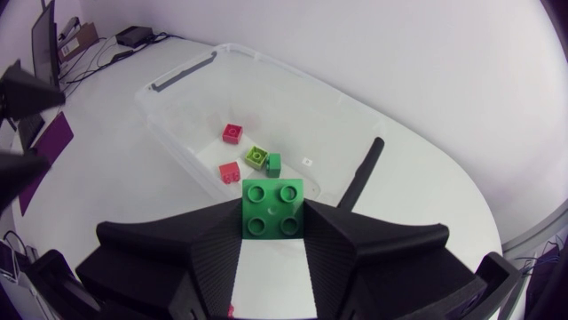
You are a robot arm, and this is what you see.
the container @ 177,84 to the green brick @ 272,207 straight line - 259 millimetres.
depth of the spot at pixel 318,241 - 71 millimetres.
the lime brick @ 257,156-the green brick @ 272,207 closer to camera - The green brick.
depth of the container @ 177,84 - 268 millimetres.
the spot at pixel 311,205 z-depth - 83 millimetres.
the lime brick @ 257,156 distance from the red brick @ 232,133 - 69 millimetres.
